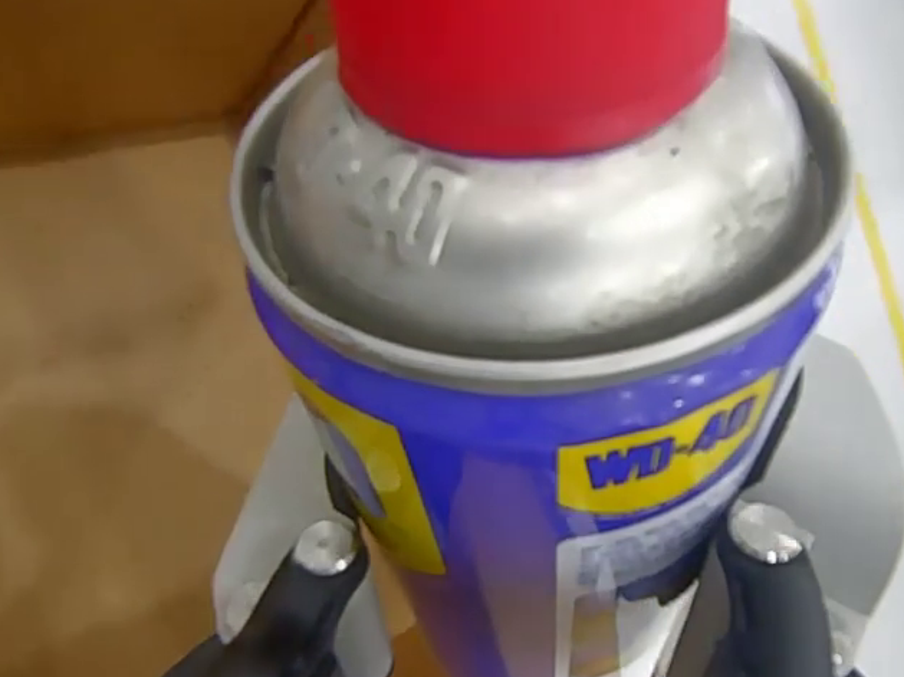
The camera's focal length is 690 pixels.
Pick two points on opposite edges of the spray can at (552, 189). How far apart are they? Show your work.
Actual size ≈ 6.5 cm
Edges: (232, 189), (850, 189)
Size in the image = 850 − 232 = 618 px
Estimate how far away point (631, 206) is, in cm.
6.0
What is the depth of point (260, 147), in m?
0.077
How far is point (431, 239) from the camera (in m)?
0.061
